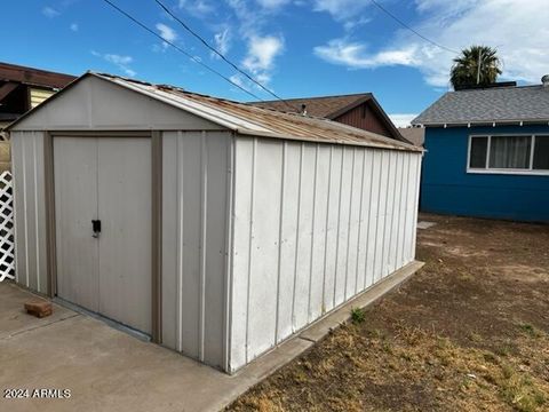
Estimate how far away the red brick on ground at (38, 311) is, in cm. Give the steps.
Edge pixels: (24, 310), (52, 309)
Real size ≈ 28.2 cm
Size in pixels = sqrt((52 - 24)^2 + (310 - 309)^2) = 28 px
Focal length ≈ 410 px
Distance = focal length * real size / size in pixels = 410 * 28.2 / 28 = 412.9 cm
